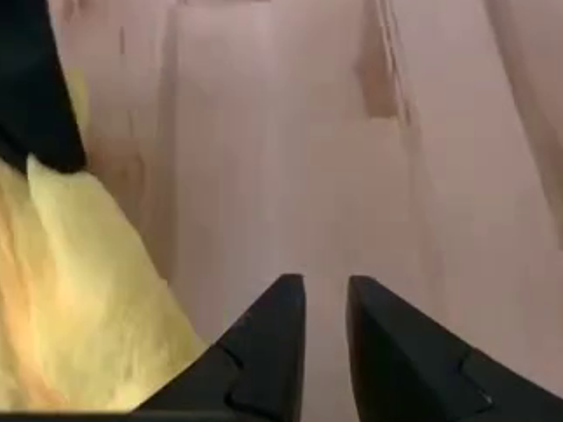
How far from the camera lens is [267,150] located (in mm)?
213

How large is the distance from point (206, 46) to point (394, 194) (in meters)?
0.10

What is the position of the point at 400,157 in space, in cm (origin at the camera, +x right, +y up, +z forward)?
(4.5, 2.0, 21.6)

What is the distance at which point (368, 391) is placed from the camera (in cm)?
9.1

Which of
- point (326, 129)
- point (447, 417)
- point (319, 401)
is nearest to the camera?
point (447, 417)

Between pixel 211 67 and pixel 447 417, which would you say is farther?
pixel 211 67

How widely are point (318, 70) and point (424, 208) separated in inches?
2.92

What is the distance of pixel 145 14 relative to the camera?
9.51 inches

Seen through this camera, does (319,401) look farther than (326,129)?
No

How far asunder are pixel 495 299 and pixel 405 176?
0.05 metres

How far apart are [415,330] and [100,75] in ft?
0.61

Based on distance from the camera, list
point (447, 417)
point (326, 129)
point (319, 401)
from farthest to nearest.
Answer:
point (326, 129), point (319, 401), point (447, 417)

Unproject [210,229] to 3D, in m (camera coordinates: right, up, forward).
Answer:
(-0.025, -0.006, 0.195)

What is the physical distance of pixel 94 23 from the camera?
0.24m

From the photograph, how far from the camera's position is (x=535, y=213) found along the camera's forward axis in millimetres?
206

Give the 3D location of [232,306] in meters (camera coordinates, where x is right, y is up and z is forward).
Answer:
(-0.016, -0.031, 0.182)

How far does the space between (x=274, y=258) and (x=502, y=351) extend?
0.261 feet

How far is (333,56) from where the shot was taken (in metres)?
0.24

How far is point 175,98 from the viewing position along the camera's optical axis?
0.22 meters

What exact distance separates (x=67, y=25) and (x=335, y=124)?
12.1 centimetres

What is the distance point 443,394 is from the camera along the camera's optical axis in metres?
0.06

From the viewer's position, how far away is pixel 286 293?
0.10m

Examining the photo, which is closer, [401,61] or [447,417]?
[447,417]
